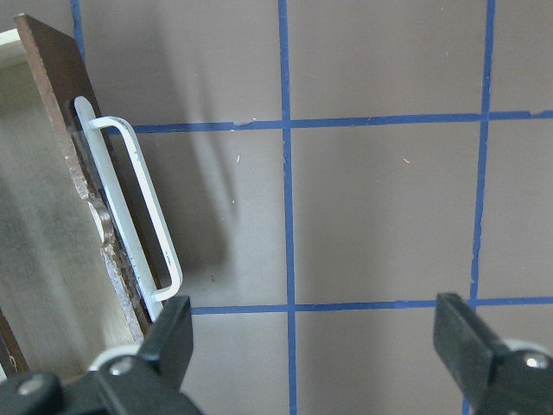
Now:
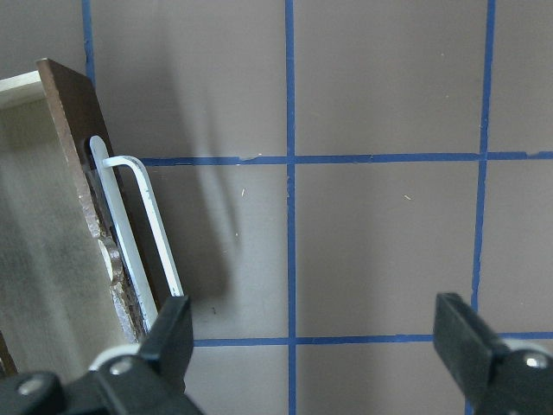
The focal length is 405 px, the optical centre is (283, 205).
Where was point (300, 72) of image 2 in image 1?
[294, 31]
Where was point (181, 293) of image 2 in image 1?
[175, 259]
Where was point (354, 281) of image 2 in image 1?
[353, 247]
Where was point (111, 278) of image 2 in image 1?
[103, 241]
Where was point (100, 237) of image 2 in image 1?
[89, 199]
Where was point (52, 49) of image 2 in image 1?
[37, 9]
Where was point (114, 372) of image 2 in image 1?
on the gripper
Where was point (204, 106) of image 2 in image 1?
[196, 69]
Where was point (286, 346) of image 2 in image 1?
[285, 313]
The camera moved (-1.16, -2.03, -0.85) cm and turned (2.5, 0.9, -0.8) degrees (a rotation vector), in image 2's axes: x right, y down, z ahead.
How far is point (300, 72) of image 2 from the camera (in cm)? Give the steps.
Match in image 1: (294, 31)
Lens distortion: small
With the camera's turn undone = (294, 31) rotated by (-2.5, -0.9, 0.8) degrees = (290, 52)
Parallax in y = 52 - 72 = -20 px
Pixels from centre = 52 - 205 = -153 px
Depth = (focal length · move down - pixels from centre · move ahead) / parallax = (405 · (-2.03) - (-153) · (-0.85)) / (-20) = (-822.15 - 130.05) / (-20) = -952.2 / (-20) = 47.6 cm
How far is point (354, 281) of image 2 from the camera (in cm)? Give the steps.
Match in image 1: (353, 247)
Lens distortion: small
With the camera's turn undone = (353, 247) rotated by (-2.5, -0.9, 0.8) degrees = (346, 266)
Parallax in y = 266 - 281 = -15 px
Pixels from centre = 266 - 205 = 61 px
Depth = (focal length · move down - pixels from centre · move ahead) / parallax = (405 · (-2.03) - 61 · (-0.85)) / (-15) = (-822.15 - (-51.85)) / (-15) = -770.3 / (-15) = 51.4 cm
